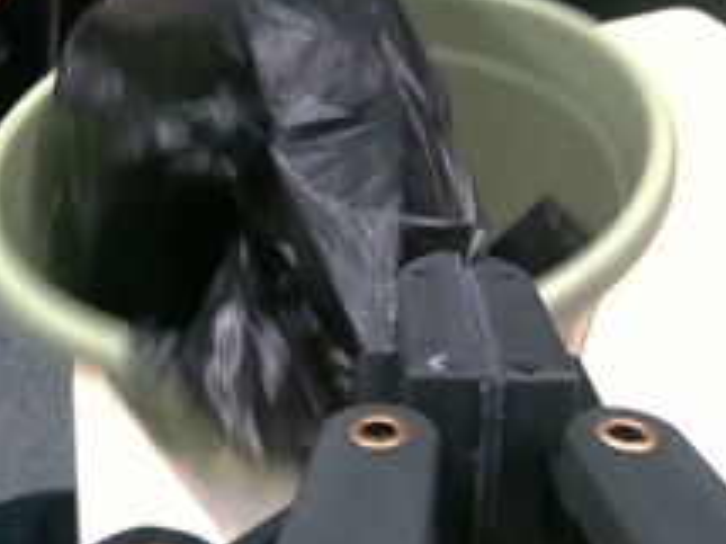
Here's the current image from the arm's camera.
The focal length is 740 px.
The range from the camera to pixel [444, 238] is 14.0 centimetres.
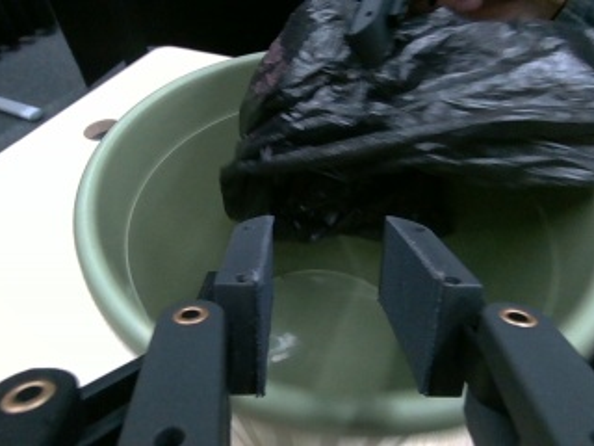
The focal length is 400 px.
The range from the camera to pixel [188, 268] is 23.8 centimetres.
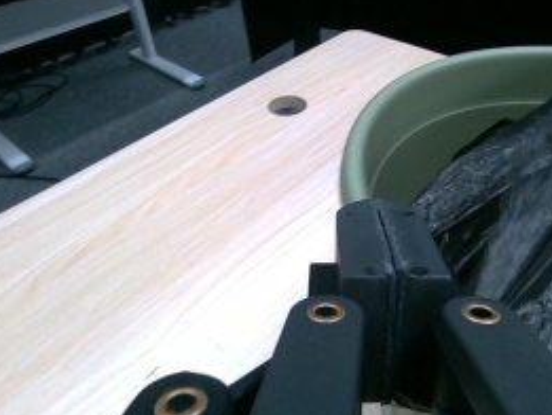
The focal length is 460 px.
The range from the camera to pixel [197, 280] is 39.9 centimetres.
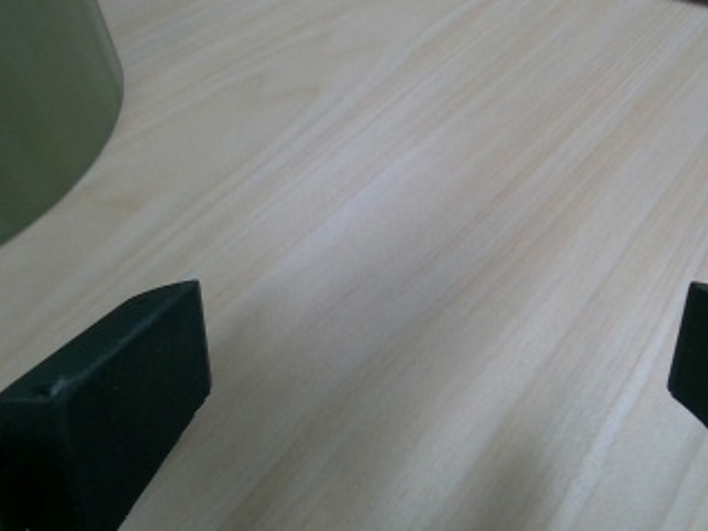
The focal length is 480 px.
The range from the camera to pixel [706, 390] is 7.4 centimetres.
